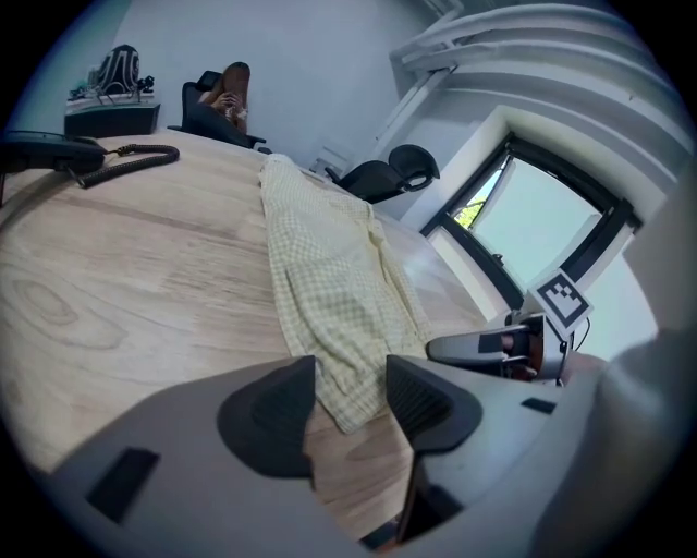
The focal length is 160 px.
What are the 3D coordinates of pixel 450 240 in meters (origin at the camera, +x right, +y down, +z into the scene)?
(0.737, -0.262, 1.060)

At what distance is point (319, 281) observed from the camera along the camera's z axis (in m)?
0.135

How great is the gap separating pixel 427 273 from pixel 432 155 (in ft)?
3.484

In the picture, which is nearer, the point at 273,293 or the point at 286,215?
the point at 273,293

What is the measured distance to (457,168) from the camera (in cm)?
84.3

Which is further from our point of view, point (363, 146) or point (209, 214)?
point (363, 146)

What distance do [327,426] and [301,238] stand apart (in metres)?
0.163

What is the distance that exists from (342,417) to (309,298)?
0.089 meters

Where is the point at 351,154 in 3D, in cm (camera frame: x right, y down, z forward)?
(3.2, -127.9, 148.3)

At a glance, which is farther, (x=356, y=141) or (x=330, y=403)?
(x=356, y=141)

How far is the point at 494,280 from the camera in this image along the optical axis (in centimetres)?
77.4

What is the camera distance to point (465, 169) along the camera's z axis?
851 mm

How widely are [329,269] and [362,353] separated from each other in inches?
3.07

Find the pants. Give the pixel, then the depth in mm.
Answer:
[328,263], 158 mm

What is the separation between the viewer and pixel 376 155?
4.070 ft

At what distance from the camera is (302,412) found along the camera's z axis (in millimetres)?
74

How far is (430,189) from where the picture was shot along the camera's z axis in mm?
945

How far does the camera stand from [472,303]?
1.694 feet
